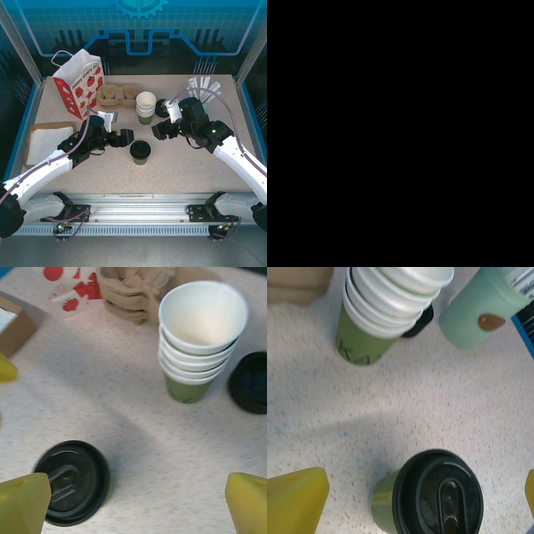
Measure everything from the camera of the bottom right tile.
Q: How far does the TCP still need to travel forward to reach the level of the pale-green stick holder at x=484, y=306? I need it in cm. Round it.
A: 34 centimeters.
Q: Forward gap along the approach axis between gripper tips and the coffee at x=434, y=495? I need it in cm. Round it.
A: Around 5 centimeters to go.
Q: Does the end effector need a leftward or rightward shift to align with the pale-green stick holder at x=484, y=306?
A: right
